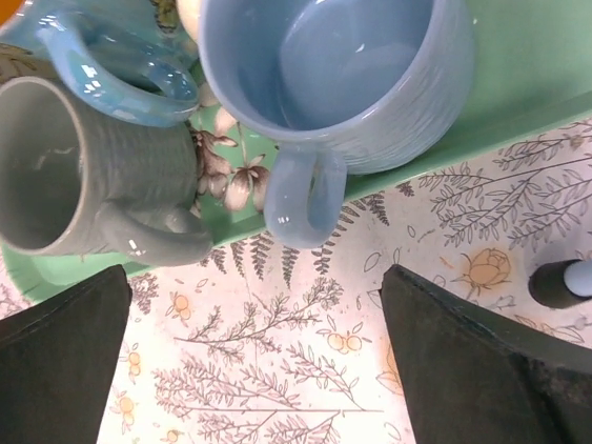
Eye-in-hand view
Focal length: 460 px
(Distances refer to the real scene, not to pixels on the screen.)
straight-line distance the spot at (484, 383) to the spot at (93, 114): 0.199 m
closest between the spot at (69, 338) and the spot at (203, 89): The spot at (69, 338)
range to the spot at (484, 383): 0.086 m
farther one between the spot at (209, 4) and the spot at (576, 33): The spot at (576, 33)
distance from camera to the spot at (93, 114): 0.210 m
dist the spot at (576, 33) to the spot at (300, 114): 0.125 m
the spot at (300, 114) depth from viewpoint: 0.237 m
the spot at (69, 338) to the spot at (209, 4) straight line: 0.132 m
